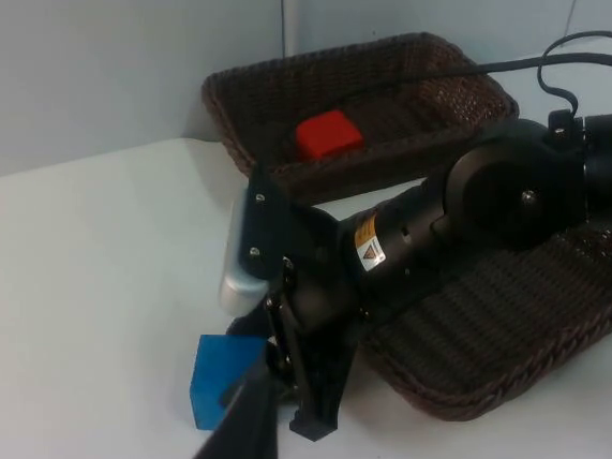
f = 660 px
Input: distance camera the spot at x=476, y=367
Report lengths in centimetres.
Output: 49.6 cm, roughly.
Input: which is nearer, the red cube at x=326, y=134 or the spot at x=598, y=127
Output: The spot at x=598, y=127, by the look of it.
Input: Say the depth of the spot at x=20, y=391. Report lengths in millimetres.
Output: 491 mm from the camera.
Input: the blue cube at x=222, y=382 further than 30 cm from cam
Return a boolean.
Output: true
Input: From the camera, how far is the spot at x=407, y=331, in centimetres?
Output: 52.0 cm.
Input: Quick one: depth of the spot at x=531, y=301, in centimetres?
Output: 54.6 cm from the camera.
